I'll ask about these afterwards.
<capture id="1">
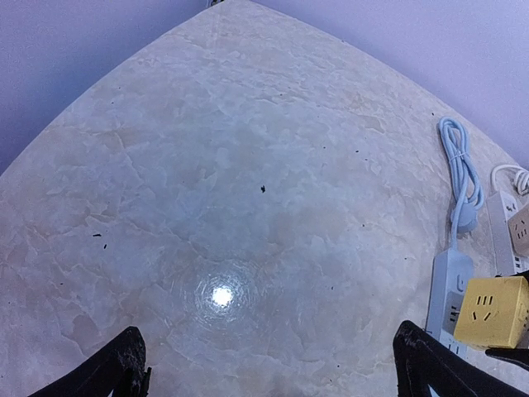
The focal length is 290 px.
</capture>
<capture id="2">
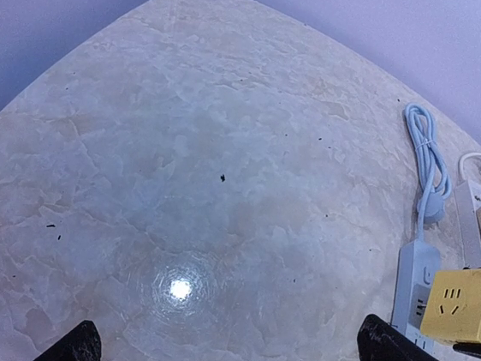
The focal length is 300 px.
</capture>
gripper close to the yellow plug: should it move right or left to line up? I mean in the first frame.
Right.

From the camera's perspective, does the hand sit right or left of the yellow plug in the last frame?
Left.

